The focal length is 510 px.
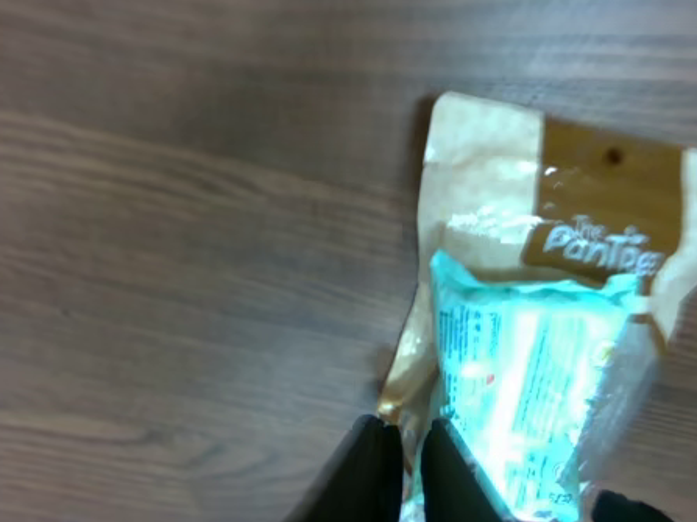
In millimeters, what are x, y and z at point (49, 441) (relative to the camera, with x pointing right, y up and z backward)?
(-170, -104, -309)

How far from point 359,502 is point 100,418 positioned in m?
0.278

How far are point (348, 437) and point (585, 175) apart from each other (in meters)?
0.186

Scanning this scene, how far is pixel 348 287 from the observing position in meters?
0.250

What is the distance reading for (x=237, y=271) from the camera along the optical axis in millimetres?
254

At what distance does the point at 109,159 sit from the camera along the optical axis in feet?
0.794

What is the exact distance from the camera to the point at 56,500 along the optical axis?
325 millimetres

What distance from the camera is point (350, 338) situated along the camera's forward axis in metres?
0.260

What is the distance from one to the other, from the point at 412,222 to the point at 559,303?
0.079m

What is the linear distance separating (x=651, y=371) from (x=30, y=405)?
32.8 cm

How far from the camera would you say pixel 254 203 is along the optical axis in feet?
0.790

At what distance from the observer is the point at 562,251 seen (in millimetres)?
189

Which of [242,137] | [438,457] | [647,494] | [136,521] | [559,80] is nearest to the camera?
[438,457]

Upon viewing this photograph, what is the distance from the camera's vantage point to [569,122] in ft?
0.686

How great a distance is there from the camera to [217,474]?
0.303 m

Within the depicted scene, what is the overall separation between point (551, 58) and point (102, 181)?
0.679 feet

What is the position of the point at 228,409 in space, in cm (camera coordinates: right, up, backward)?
(-6.5, -8.1, -28.5)

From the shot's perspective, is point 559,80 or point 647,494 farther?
point 647,494

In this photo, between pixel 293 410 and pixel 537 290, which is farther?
pixel 293 410

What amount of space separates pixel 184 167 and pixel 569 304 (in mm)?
176

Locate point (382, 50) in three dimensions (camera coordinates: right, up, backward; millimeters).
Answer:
(15, 87, -210)

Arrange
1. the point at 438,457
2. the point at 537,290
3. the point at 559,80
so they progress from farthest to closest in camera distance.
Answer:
the point at 559,80
the point at 537,290
the point at 438,457

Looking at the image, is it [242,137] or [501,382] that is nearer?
[501,382]
